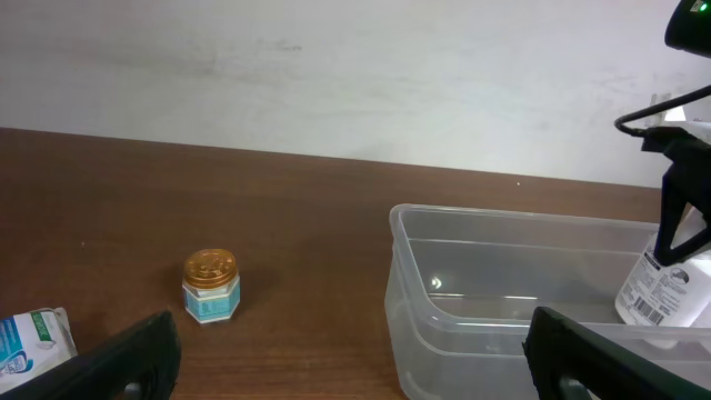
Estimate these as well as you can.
<question>If the jar shifted slightly right in the frame, would the horizontal distance between the jar and the white bottle at 662,299 shrink?</question>
<answer>yes</answer>
<question>To crop this photo so the jar stays in but the white bottle at 662,299 is cut off, which side should I trim from, left or right?</question>
<answer>right</answer>
<question>Laying a cloth over one half of the frame, left or right, which half leaves the part of the container at 487,265 uncovered?</question>
<answer>left</answer>
